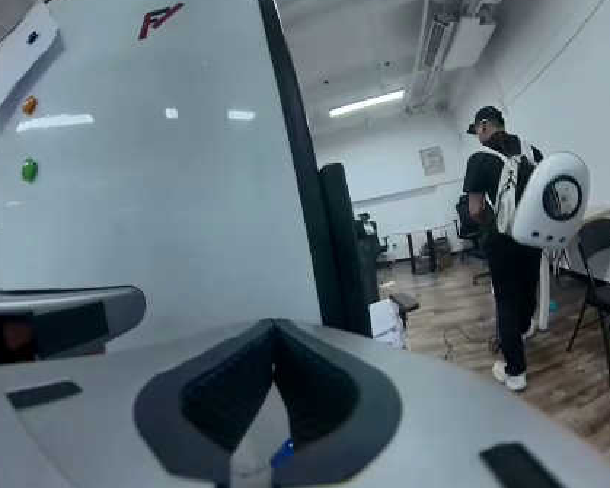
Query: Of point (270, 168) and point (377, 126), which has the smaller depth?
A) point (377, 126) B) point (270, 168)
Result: B)
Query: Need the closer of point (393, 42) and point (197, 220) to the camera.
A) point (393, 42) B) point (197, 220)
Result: B)
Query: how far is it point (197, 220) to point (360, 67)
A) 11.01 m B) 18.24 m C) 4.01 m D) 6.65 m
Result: C)
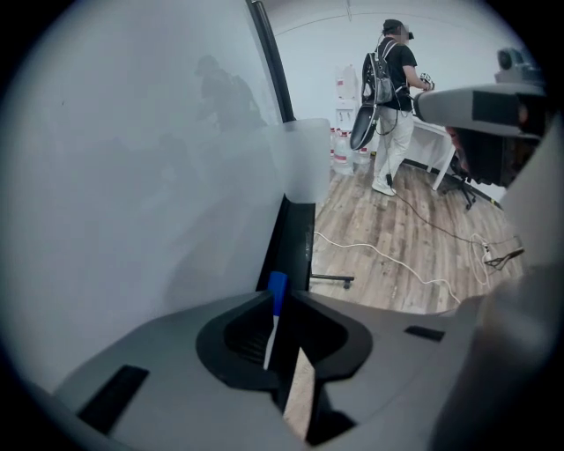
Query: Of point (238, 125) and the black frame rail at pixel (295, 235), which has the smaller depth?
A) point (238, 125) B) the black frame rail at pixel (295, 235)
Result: A)
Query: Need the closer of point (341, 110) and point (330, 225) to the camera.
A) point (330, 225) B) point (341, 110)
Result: A)
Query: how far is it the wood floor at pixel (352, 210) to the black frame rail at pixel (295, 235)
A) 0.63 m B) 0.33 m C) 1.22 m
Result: C)
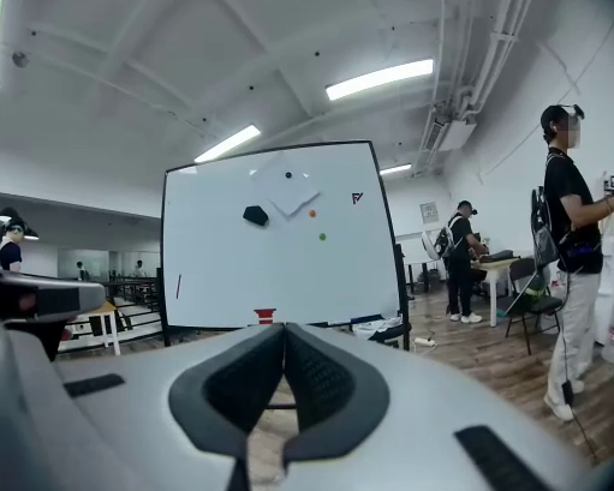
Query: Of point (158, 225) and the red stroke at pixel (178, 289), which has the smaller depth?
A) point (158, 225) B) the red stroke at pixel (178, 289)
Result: B)
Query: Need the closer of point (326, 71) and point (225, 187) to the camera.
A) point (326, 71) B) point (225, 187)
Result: B)
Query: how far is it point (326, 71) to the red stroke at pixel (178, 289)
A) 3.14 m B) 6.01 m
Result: A)
